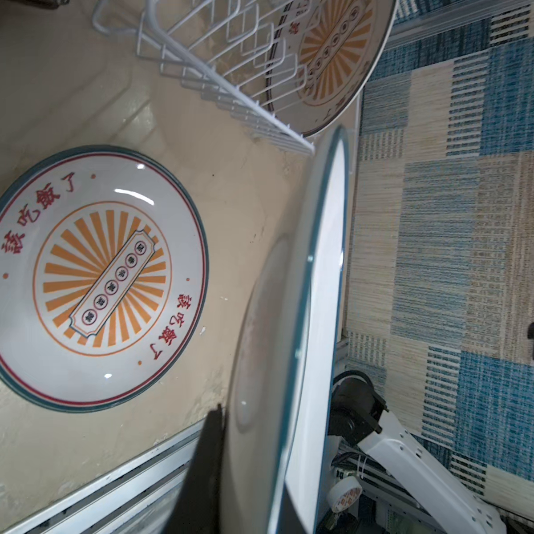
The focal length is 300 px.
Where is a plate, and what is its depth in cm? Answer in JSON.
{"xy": [88, 282], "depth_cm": 24.7}
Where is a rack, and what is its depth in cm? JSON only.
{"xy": [224, 54], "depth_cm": 35.8}
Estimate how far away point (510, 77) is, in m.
0.618
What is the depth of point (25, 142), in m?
0.214
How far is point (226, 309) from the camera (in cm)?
40.3
